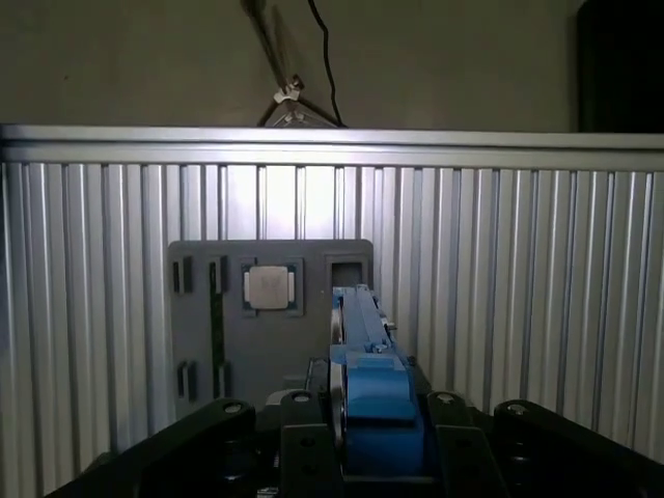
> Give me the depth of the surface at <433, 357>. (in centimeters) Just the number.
43.0
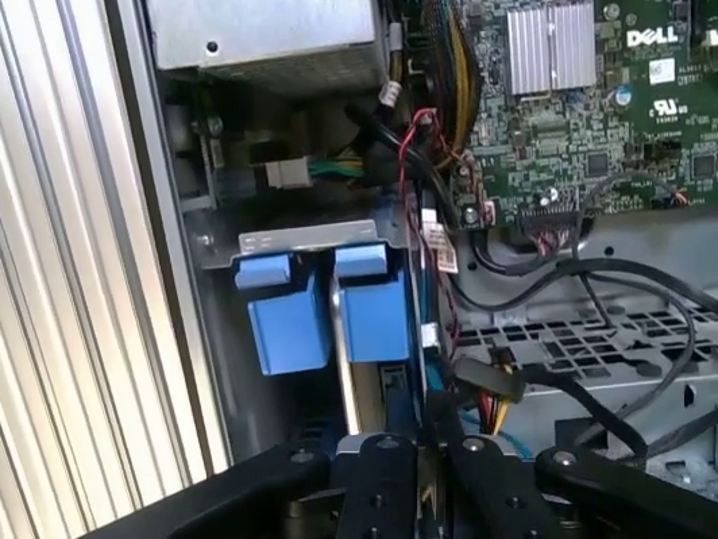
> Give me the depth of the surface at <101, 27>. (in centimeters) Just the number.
31.7
